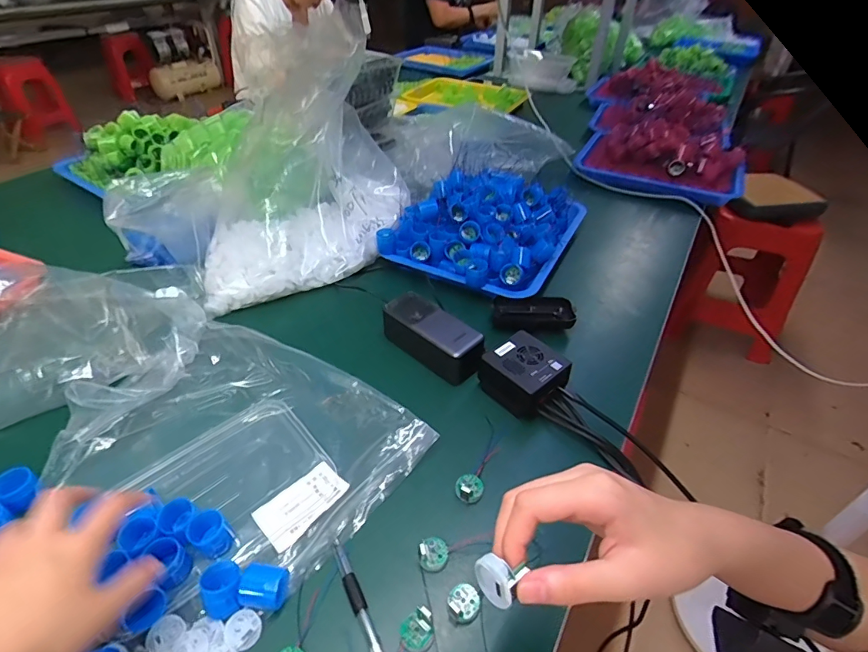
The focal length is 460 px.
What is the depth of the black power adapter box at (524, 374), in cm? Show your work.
Edge pixels: (485, 352), (545, 399)
True size ≈ 8.7 cm
Apparent size = sqrt((545 - 485)^2 + (399 - 352)^2) = 76 px
Distance from the camera = focal length * true size / apparent size = 460 * 8.7 / 76 = 52.7 cm
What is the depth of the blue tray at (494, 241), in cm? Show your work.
Edge pixels: (381, 229), (548, 279)
True size ≈ 28.2 cm
Apparent size = sqrt((548 - 381)^2 + (279 - 229)^2) = 174 px
Distance from the camera = focal length * true size / apparent size = 460 * 28.2 / 174 = 74.6 cm
